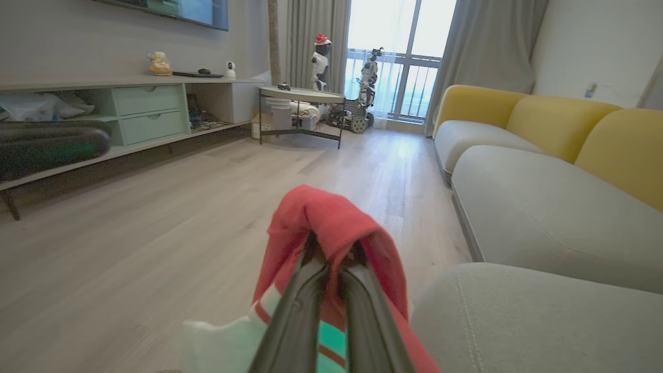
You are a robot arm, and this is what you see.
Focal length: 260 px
Need depth of the spot at pixel [546, 133] from the camera.

Approx. 170 centimetres

Please compare the spot at pixel [537, 359] and the spot at pixel [329, 162] and say which is nearer to the camera.

The spot at pixel [537, 359]

If you measured from the camera, would the spot at pixel [619, 145] or the spot at pixel [365, 167] be closer?

The spot at pixel [619, 145]

Camera-to-spot at pixel [171, 226] range?

Approx. 108 centimetres

The spot at pixel [74, 71] — depth?

Approx. 138 centimetres

